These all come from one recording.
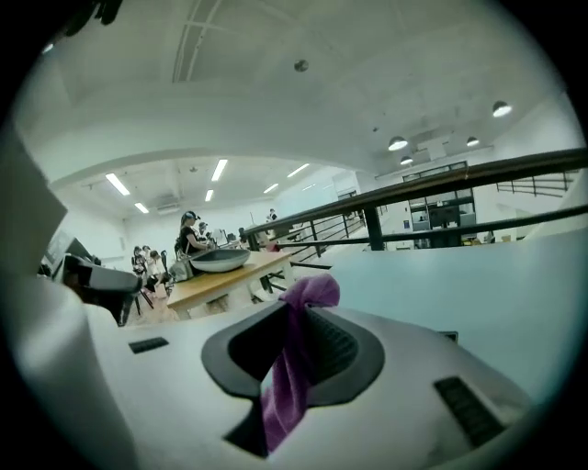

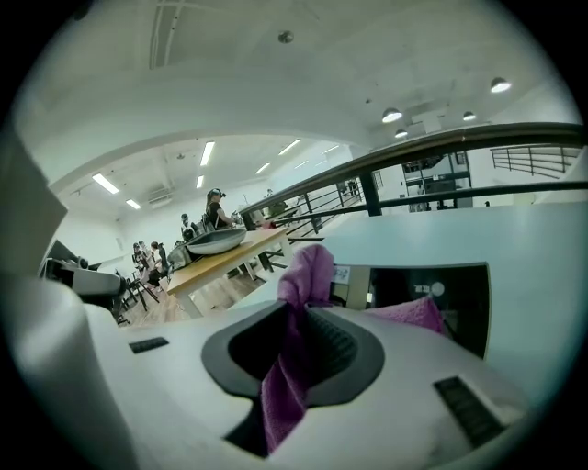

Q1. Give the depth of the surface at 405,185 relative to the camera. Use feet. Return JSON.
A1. {"answer_ft": 17.5}

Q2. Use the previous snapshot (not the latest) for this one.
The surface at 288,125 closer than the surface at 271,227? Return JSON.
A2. {"answer": false}

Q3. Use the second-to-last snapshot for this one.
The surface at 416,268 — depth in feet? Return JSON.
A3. {"answer_ft": 1.1}

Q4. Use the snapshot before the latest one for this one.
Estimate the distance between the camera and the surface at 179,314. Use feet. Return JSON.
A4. {"answer_ft": 1.7}

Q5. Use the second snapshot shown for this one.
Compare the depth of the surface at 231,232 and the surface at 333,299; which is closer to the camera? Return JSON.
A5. {"answer": "surface at 333,299"}

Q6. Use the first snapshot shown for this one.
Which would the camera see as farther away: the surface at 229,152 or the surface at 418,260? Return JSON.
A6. {"answer": "surface at 229,152"}

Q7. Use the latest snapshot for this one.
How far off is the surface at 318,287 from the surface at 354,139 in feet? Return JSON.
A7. {"answer_ft": 16.8}

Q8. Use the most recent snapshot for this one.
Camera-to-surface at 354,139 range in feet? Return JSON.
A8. {"answer_ft": 12.4}

